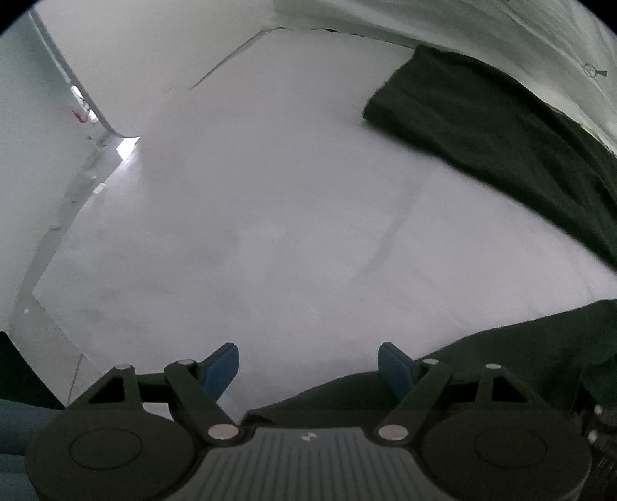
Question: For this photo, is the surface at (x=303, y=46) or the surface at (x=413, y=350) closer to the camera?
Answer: The surface at (x=413, y=350)

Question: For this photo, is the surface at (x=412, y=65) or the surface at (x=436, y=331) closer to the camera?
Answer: The surface at (x=436, y=331)

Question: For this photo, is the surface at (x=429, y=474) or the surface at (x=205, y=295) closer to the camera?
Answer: The surface at (x=429, y=474)

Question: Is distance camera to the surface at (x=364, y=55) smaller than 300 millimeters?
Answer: No

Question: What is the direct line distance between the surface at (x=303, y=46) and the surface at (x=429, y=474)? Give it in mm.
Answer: 551 millimeters

